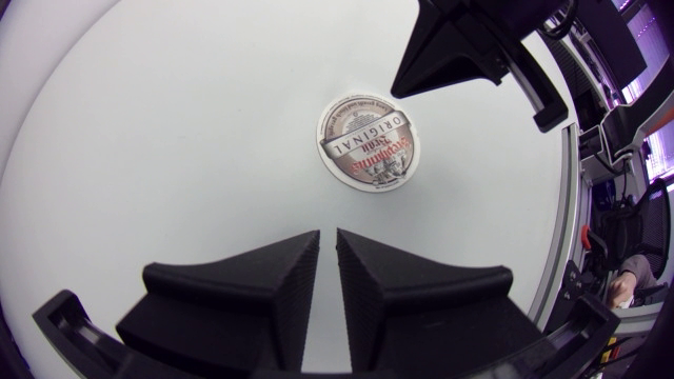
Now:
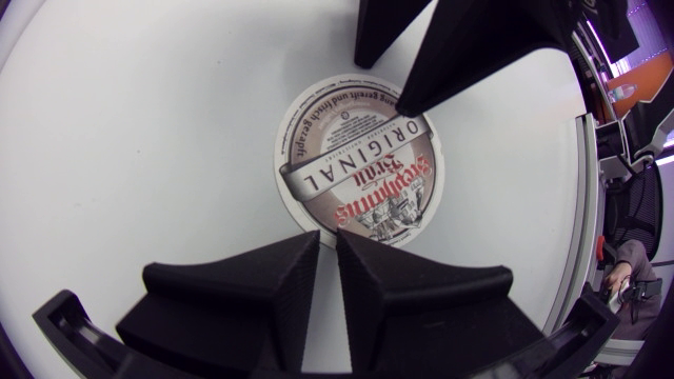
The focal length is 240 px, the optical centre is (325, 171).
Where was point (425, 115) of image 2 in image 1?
[405, 113]
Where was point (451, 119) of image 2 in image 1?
[425, 118]
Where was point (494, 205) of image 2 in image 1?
[462, 175]
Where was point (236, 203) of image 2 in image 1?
[294, 155]
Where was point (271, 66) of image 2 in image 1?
[314, 86]
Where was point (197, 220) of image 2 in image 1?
[269, 164]
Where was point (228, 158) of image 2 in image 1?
[290, 132]
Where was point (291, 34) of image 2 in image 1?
[325, 68]
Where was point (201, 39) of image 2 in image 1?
[271, 68]
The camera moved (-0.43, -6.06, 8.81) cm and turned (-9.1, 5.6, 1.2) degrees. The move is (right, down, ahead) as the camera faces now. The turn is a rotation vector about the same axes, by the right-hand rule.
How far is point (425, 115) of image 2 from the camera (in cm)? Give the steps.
In image 1: (405, 113)
Lens distortion: too large to triangulate
Depth: about 14.2 cm
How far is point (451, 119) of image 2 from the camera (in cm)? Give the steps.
In image 1: (425, 118)
Lens distortion: too large to triangulate
Depth: about 14.7 cm
